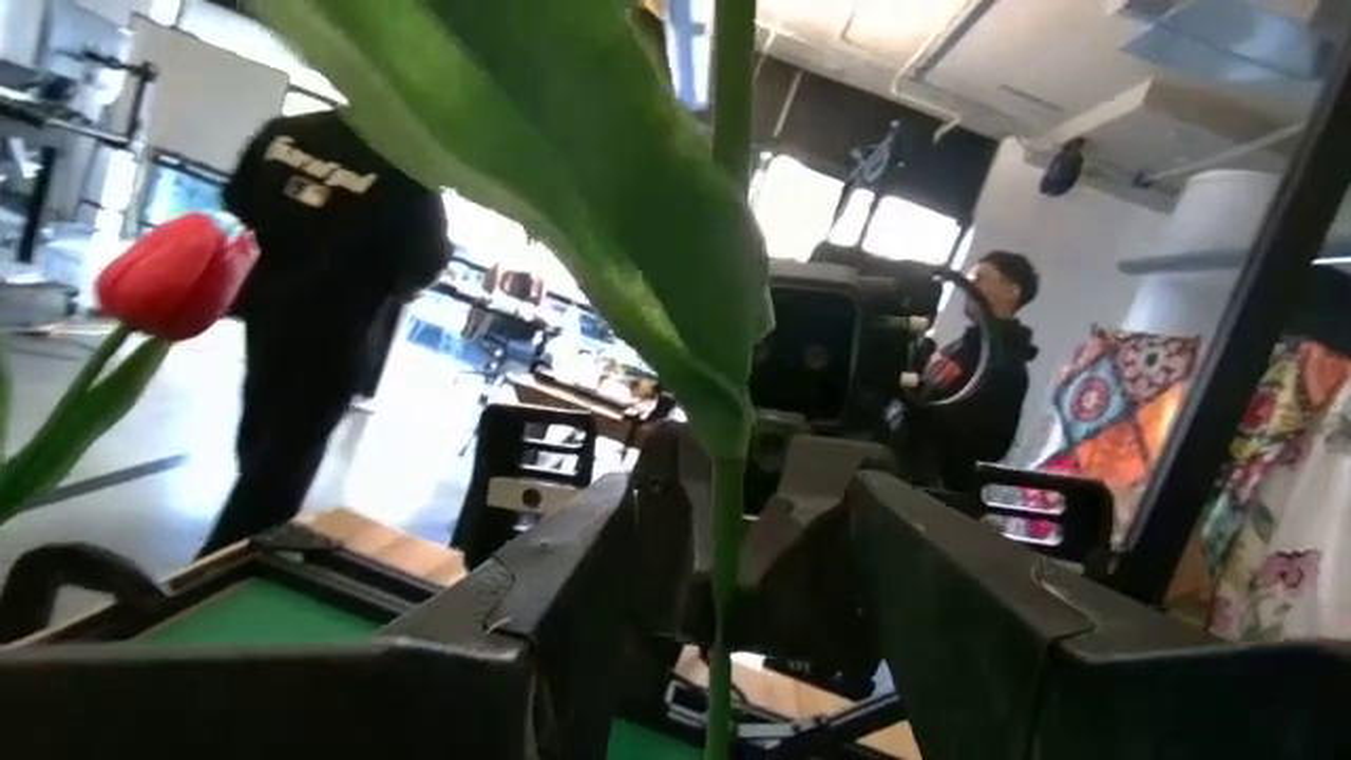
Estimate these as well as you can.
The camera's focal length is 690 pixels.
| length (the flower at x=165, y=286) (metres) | 0.046 |
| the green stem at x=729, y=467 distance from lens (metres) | 0.101 |
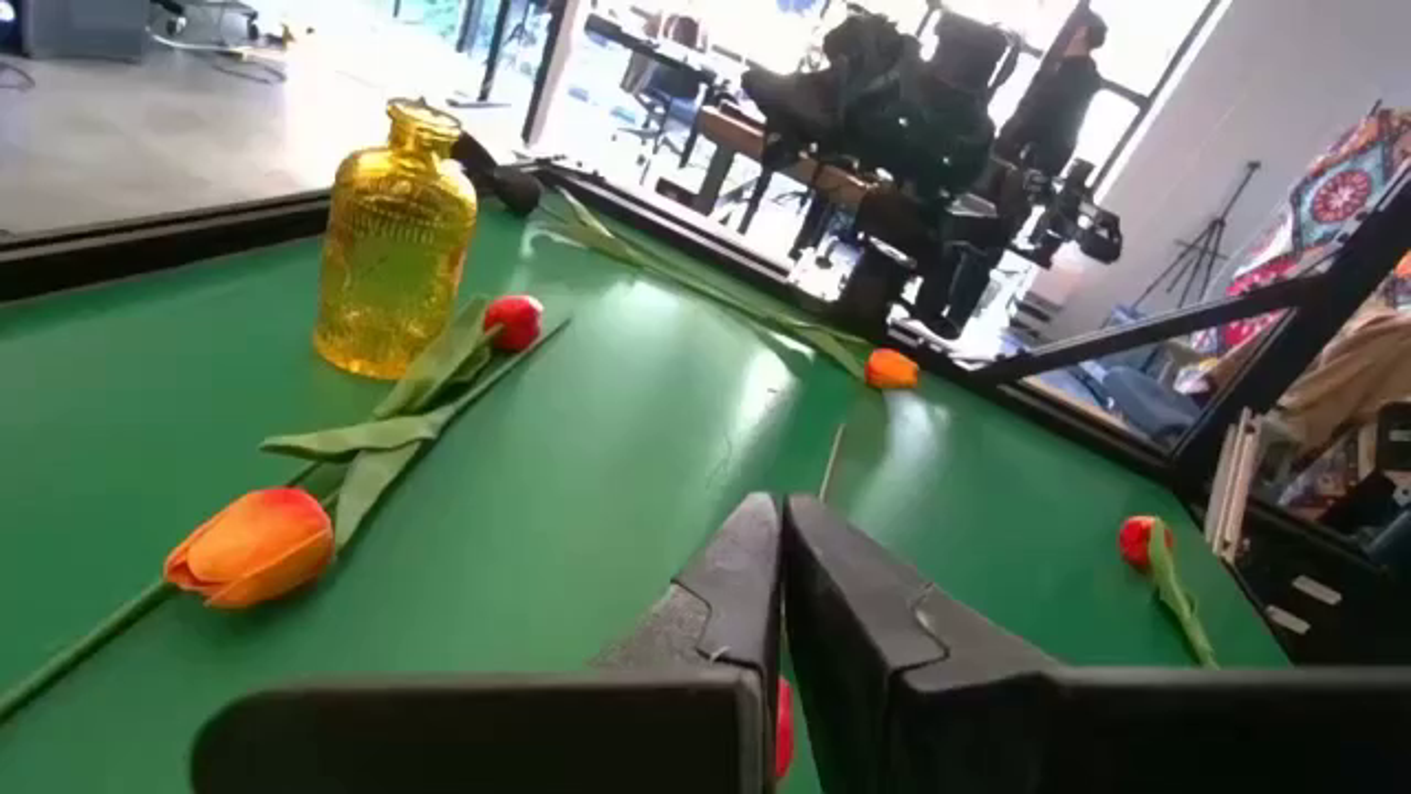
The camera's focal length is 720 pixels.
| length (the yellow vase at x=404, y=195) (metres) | 0.134 |
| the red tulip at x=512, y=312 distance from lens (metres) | 0.422 |
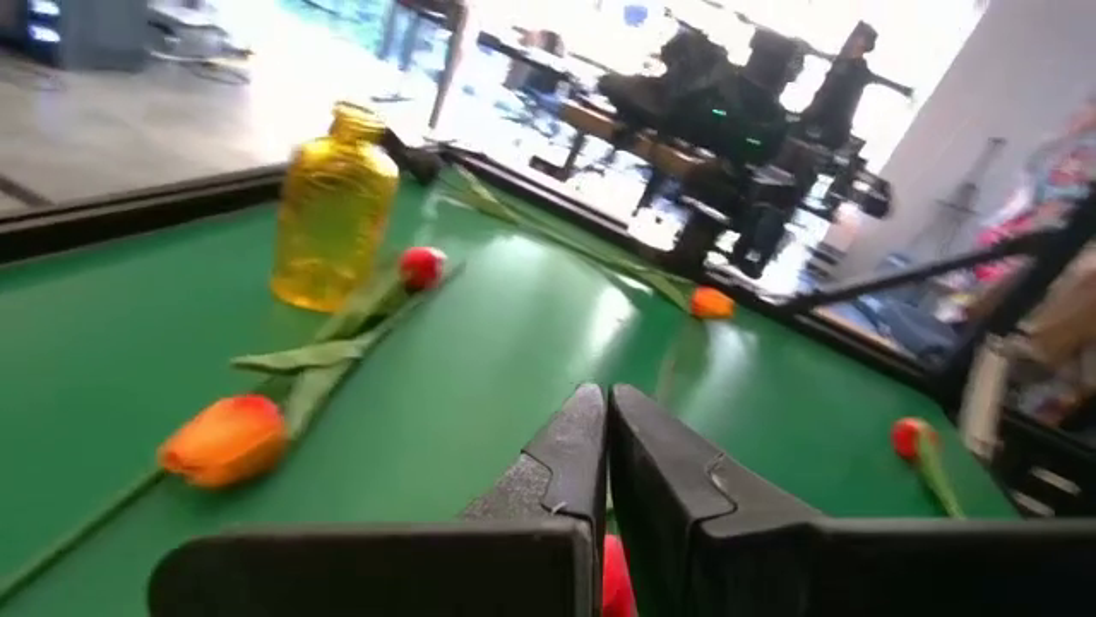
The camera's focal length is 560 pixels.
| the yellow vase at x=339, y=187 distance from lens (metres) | 0.336 |
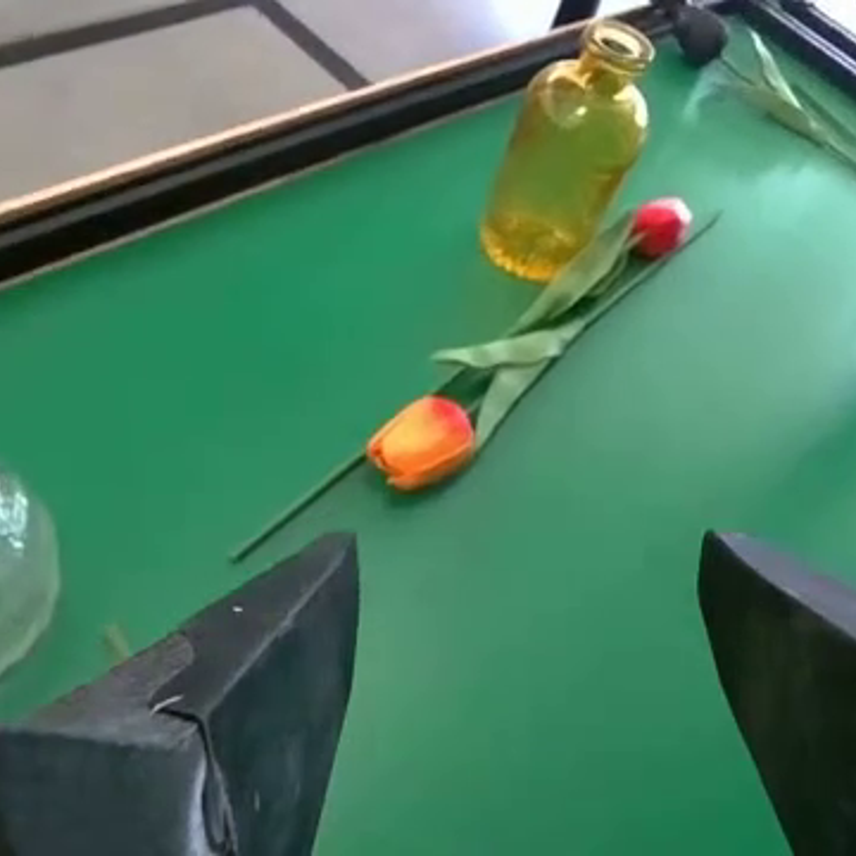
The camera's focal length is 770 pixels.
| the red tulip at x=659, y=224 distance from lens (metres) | 0.452 |
